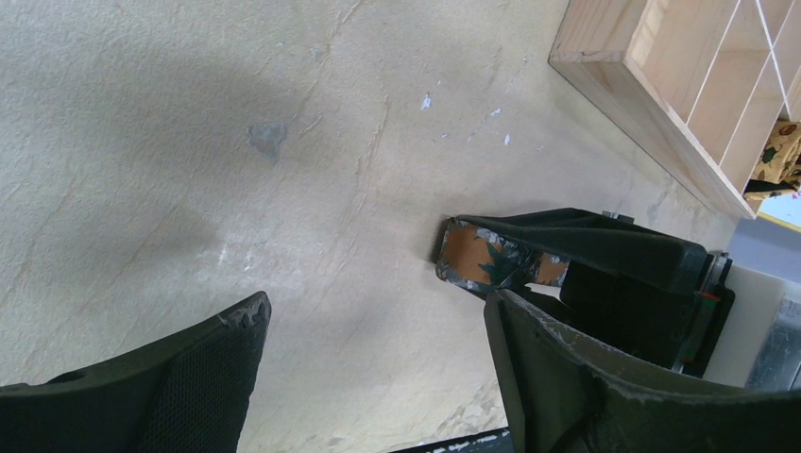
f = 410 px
**does the tool need to go right to center on the wooden tray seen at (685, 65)
(a) No
(b) Yes**
(b)

